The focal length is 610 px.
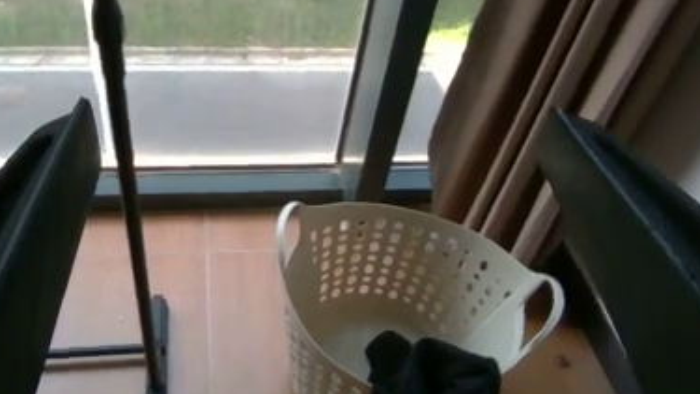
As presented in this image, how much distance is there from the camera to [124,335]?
1.124 m

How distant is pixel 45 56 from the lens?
4.087 feet

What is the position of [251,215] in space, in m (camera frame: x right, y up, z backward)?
(-0.230, -0.043, -1.377)

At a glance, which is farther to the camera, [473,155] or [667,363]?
[473,155]

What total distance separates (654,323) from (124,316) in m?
1.168

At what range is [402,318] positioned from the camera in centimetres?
119.2

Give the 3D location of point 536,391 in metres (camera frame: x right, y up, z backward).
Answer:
(0.351, -0.369, -1.222)

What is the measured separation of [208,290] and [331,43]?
0.598 m

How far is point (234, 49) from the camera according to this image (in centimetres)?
128.3

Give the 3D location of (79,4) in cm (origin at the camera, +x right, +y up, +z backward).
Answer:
(-56.4, 40.0, -117.3)

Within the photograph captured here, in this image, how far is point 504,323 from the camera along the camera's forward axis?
3.273 feet

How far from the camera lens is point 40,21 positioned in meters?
1.185

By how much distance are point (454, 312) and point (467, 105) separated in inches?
15.74

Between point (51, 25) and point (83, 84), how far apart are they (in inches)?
6.45

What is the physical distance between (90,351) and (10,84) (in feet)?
2.126

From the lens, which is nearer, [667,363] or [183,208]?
[667,363]

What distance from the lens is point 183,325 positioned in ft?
3.810

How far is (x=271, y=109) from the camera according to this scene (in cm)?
142.2

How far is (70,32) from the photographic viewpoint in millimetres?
1221

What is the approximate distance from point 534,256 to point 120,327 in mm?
794
